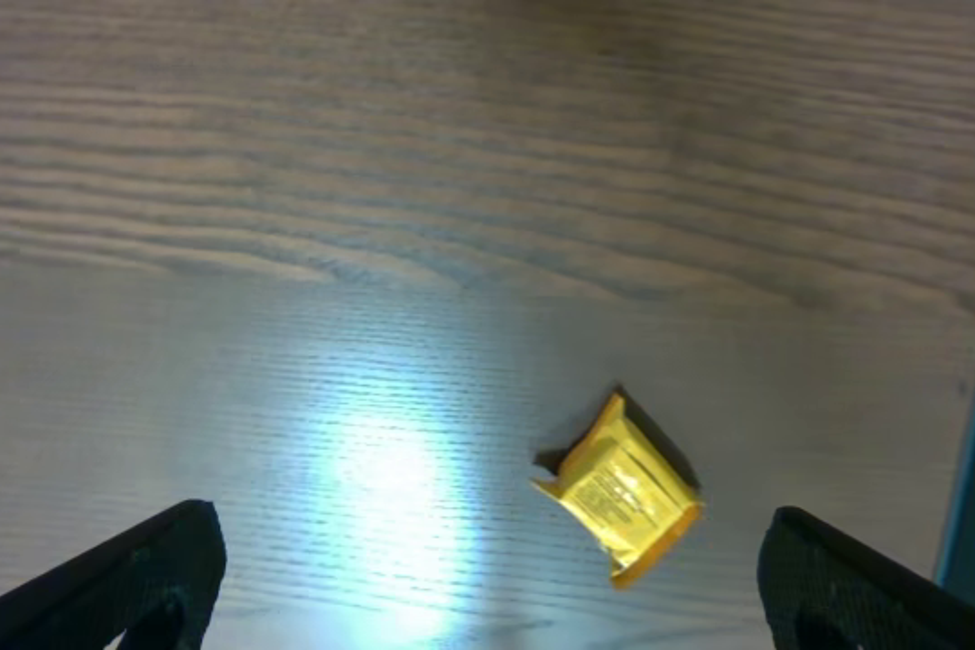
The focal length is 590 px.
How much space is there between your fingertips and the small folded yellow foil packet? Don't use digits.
nineteen centimetres

